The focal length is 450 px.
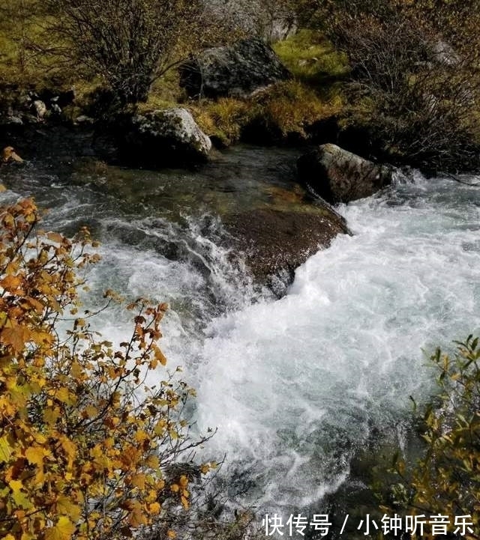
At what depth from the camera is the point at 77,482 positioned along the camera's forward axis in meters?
2.21

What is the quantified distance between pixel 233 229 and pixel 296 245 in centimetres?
108

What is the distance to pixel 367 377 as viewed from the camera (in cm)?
536

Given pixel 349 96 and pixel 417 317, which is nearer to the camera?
pixel 417 317

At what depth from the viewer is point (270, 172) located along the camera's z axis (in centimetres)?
990

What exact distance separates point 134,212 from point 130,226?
0.51m

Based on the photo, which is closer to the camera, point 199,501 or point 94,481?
point 94,481

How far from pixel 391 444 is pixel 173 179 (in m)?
6.54

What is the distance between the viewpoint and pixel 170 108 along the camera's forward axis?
10477 millimetres

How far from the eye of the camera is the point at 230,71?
13.5 m

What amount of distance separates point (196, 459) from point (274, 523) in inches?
36.7

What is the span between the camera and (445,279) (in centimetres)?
709

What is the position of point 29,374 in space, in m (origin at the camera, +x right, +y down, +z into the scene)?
(-1.03, 0.52, 2.21)

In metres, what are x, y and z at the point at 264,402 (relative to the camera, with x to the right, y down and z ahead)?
(0.27, 1.49, 5.06)

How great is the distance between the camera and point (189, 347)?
18.5 feet

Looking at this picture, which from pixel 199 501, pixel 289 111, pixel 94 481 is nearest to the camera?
pixel 94 481

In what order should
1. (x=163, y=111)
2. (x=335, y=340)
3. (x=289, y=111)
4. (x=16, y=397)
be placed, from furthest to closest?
(x=289, y=111), (x=163, y=111), (x=335, y=340), (x=16, y=397)

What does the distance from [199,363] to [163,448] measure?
4.16 feet

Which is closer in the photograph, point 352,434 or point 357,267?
point 352,434

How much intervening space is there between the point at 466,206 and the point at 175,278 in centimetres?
662

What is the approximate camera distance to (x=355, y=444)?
15.0ft

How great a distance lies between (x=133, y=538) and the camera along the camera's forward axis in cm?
254

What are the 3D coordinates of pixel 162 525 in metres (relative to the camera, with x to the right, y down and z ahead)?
(-0.53, 1.74, 3.06)
